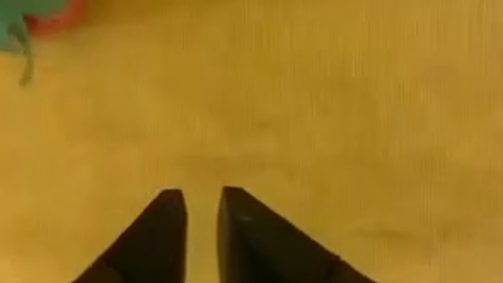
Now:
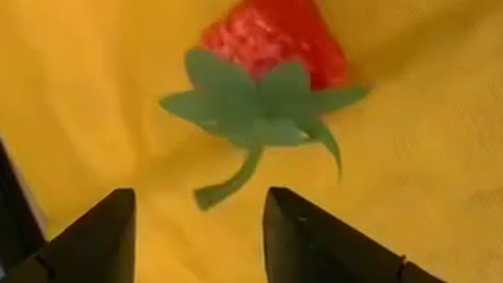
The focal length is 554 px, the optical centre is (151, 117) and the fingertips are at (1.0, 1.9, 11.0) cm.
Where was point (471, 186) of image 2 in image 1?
[173, 143]
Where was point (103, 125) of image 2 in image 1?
out of view
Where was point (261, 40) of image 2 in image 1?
out of view
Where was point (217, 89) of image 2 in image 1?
out of view
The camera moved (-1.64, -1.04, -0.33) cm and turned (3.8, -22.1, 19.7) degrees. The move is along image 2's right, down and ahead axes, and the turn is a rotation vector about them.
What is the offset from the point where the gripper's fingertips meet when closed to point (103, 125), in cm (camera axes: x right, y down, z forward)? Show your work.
In image 1: out of view, so can't triangulate
Depth by eye ≈ 16.0 cm
Right of the camera = (x − centre x) × depth ÷ focal length = (103 − 151) × 16.0 ÷ 554 = -1.4 cm
Down from the camera = (y − centre y) × depth ÷ focal length = (125 − 117) × 16.0 ÷ 554 = 0.2 cm
Offset = (right, down, depth) − fingertips = (-1.4, 0.2, 16.0) − (1.0, 1.9, 11.0) = (-2.4, -1.7, 5.0) cm
If I closed now, would that point be between the fingertips? no
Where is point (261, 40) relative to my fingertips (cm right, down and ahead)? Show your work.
In image 1: out of view, so can't triangulate
Depth by eye ≈ 11.3 cm
Right of the camera = (x − centre x) × depth ÷ focal length = (261 − 151) × 11.3 ÷ 554 = 2.2 cm
Down from the camera = (y − centre y) × depth ÷ focal length = (40 − 117) × 11.3 ÷ 554 = -1.6 cm
Offset = (right, down, depth) − fingertips = (2.2, -1.6, 11.3) − (1.0, 1.9, 11.0) = (1.2, -3.5, 0.3) cm
If I closed now, would that point be between the fingertips? no
